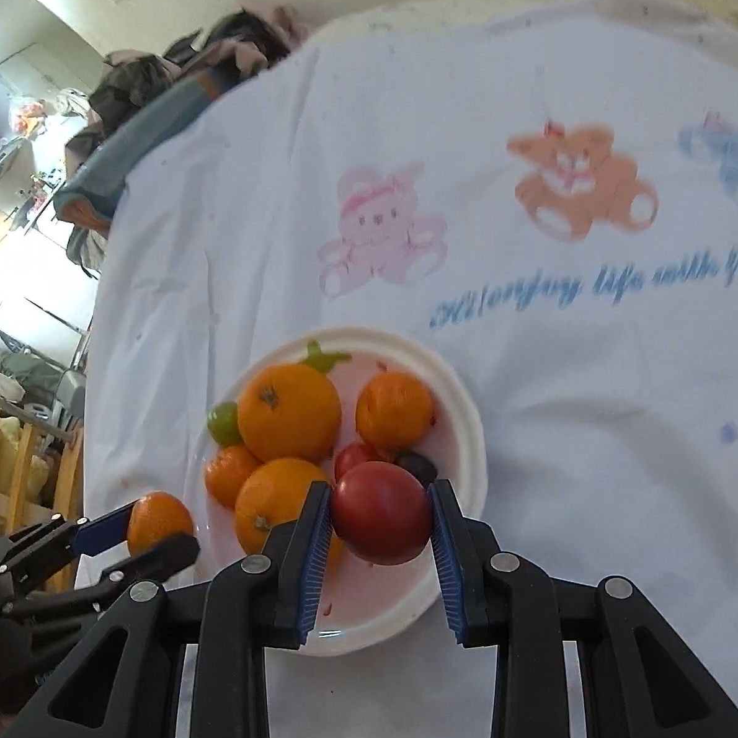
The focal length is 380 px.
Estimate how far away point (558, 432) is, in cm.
17.2
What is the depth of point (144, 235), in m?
0.389
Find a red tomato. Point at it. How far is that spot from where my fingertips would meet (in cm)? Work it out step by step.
Where the fingertips would meet: at (384, 500), depth ≈ 12.9 cm
Red tomato: at (380, 507), depth ≈ 10.1 cm
Ahead = object depth - fingertip depth = 10.1 - 12.9 = -2.8 cm
Right of the fingertips ≈ -0.1 cm
Down from the fingertips ≈ -0.6 cm
Distance = √(ahead² + right² + down²) = √((-2.8)² + (-0.1)² + (-0.6)²) = 2.9 cm
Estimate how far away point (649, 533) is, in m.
0.133
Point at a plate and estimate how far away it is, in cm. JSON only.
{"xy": [369, 602], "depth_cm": 17.6}
